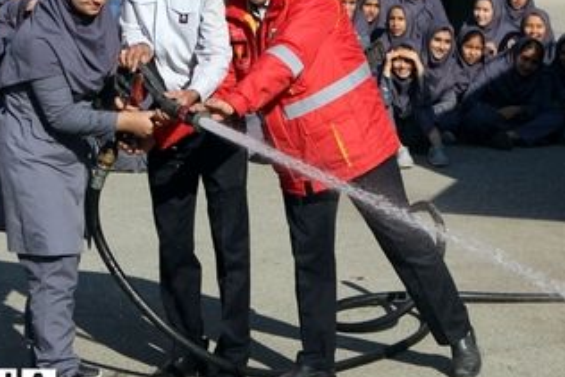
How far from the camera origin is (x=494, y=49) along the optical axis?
43.3ft

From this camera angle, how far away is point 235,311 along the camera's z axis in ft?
23.7

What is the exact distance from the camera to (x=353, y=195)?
6945 millimetres

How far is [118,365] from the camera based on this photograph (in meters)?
7.68

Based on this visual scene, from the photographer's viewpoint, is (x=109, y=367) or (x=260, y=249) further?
(x=260, y=249)

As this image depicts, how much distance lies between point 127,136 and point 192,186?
35cm

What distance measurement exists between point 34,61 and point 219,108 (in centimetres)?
67

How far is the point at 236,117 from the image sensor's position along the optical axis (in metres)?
6.86

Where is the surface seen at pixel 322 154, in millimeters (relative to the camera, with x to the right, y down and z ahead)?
(146, -123, 6933)

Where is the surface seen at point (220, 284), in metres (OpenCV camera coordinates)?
(-0.23, 0.37, 7.29)

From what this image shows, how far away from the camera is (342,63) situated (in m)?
6.95

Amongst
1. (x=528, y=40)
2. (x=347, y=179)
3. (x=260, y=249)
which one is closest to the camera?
(x=347, y=179)

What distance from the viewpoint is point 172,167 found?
709 centimetres

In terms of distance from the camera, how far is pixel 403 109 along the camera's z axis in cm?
1241

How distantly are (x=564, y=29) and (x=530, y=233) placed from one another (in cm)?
867

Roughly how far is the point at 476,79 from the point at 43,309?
6389 millimetres

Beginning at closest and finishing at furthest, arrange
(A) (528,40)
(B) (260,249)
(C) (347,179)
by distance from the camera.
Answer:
(C) (347,179) → (B) (260,249) → (A) (528,40)

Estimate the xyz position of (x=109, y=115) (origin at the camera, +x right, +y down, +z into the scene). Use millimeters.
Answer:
(-608, -258, 6765)

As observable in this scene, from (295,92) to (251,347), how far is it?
1364 mm

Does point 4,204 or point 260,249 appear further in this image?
point 260,249

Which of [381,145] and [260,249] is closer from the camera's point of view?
[381,145]

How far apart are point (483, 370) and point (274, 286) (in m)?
1.67

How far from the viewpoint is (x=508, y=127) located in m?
12.5
